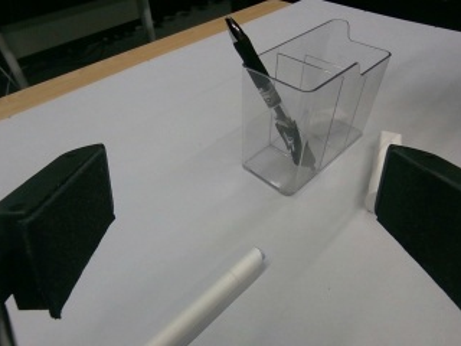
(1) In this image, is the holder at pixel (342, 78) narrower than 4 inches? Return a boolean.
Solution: False
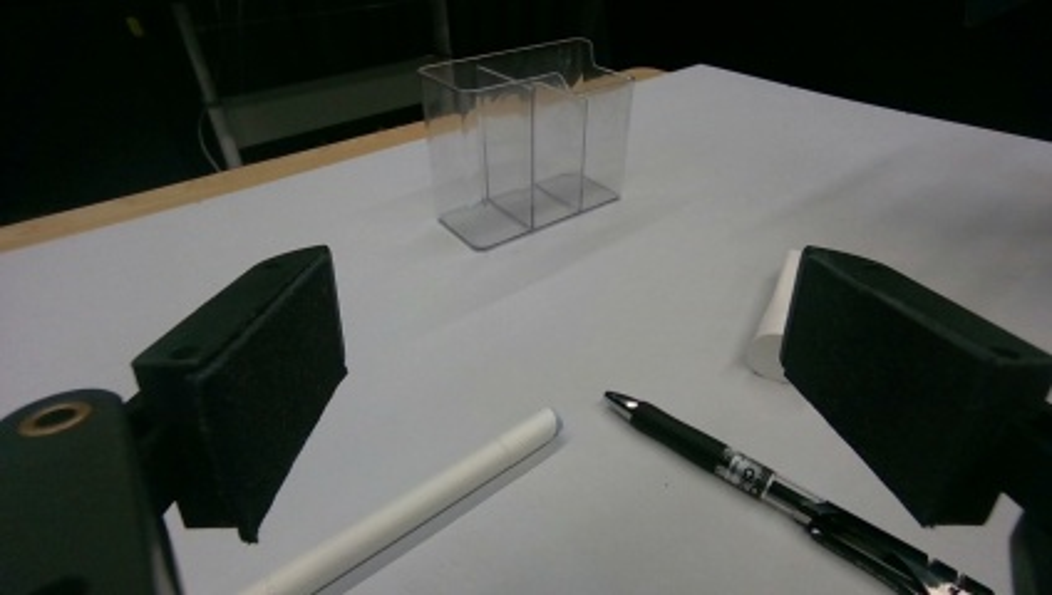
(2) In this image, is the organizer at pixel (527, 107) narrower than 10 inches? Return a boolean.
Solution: True
